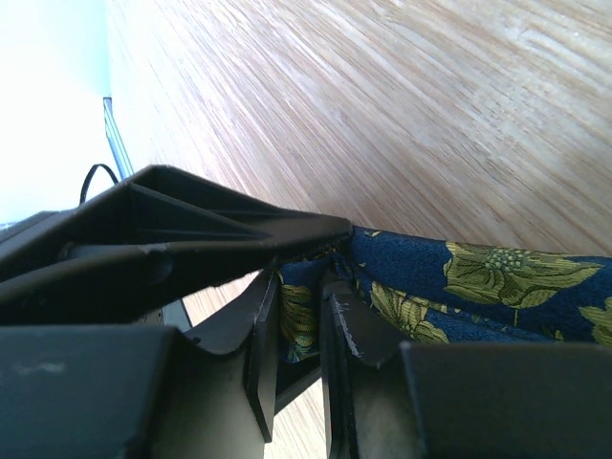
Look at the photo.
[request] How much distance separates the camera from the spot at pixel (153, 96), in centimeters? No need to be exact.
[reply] 38
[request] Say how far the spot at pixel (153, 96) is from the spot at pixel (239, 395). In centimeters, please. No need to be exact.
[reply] 38
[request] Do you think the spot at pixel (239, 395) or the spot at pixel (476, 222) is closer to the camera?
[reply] spot at pixel (239, 395)
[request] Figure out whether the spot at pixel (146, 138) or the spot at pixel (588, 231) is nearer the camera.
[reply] spot at pixel (588, 231)
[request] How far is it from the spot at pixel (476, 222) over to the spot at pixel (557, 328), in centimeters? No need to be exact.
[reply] 3
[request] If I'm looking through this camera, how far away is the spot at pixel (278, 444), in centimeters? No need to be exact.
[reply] 26
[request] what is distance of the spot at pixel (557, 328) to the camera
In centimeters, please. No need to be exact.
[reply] 9
